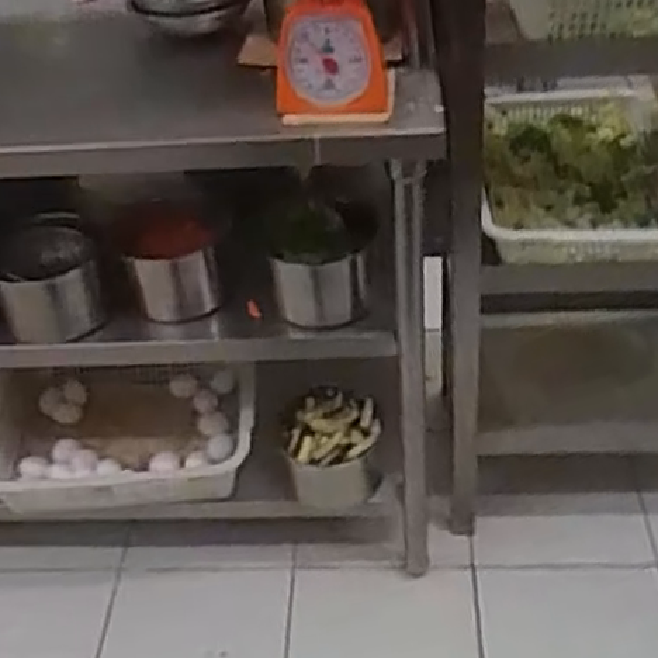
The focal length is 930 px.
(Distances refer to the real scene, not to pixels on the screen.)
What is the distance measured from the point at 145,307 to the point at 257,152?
38.8 centimetres

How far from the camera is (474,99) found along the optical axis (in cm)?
120.3

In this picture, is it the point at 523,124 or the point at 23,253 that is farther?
the point at 523,124

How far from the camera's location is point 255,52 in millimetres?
1186

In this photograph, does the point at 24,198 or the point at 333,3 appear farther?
the point at 24,198

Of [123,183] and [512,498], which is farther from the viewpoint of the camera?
[512,498]

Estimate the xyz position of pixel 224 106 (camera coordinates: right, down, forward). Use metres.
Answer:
(-0.139, -0.296, 1.216)

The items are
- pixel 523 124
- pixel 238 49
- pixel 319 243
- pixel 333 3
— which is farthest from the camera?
pixel 523 124

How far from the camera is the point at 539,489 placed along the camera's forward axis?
5.524ft

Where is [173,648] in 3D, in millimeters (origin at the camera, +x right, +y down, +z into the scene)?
(-259, 528, 1586)

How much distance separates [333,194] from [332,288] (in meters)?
0.157

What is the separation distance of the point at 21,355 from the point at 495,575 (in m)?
0.861

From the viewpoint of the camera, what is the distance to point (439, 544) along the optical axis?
63.78 inches

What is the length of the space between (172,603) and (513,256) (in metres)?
0.859

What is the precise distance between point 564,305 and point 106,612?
100.2cm

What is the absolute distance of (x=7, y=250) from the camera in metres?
1.415

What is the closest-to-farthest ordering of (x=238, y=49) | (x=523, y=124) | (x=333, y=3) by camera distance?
(x=333, y=3) → (x=238, y=49) → (x=523, y=124)

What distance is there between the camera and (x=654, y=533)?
1.633 meters

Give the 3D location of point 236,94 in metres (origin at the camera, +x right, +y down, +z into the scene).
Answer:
(-0.122, -0.311, 1.214)

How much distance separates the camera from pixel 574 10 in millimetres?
1039

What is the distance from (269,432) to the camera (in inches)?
59.59

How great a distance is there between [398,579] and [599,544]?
13.81 inches

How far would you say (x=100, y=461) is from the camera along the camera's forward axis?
4.991 feet
